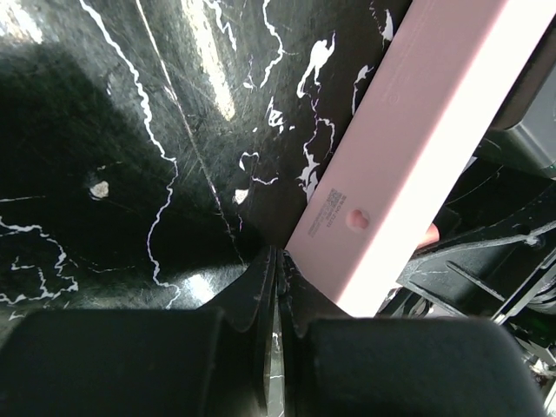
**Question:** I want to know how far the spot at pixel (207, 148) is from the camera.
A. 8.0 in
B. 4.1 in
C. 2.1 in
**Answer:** B

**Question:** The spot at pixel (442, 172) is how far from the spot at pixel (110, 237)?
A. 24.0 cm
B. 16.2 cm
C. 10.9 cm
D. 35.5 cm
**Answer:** C

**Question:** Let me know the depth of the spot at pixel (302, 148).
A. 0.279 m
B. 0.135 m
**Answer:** B

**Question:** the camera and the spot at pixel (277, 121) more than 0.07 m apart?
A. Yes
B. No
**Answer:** A

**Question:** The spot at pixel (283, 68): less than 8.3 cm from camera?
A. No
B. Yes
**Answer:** A

